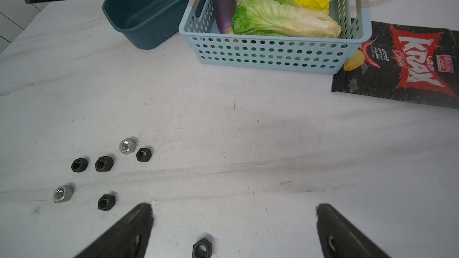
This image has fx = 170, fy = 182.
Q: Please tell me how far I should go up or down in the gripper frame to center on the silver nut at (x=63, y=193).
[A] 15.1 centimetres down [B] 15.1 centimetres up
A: A
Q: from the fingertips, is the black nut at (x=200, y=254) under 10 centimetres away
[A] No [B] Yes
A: A
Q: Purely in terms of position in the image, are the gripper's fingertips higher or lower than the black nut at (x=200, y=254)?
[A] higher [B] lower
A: A
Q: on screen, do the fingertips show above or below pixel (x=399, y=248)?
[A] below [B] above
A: B
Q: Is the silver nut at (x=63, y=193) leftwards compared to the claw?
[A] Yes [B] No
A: A
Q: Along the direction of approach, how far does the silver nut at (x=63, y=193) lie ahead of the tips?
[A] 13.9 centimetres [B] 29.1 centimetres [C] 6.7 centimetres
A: A
